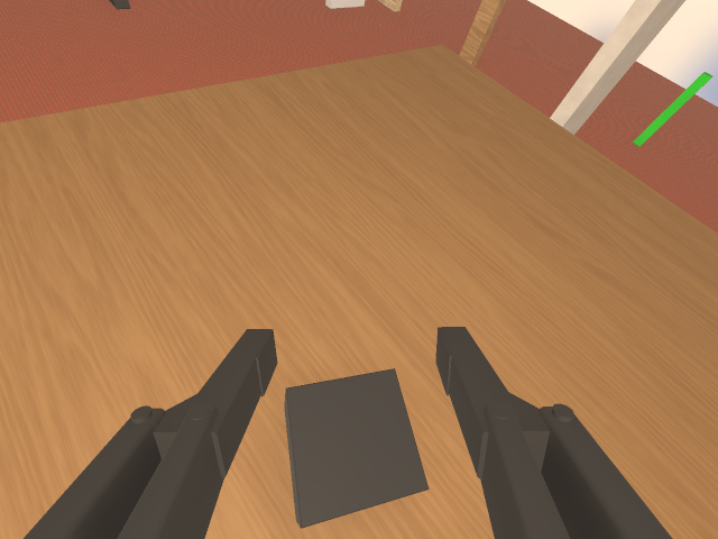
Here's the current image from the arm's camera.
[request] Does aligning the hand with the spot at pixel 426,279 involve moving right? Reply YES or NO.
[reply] YES
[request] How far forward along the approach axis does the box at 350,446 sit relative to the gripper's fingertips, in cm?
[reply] 5.4cm along the approach axis.
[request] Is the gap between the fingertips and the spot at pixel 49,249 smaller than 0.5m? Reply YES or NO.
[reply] YES
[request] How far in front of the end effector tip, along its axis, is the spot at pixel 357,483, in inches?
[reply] 1.5in.
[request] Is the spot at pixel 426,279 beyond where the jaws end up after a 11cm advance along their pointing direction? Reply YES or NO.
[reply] YES
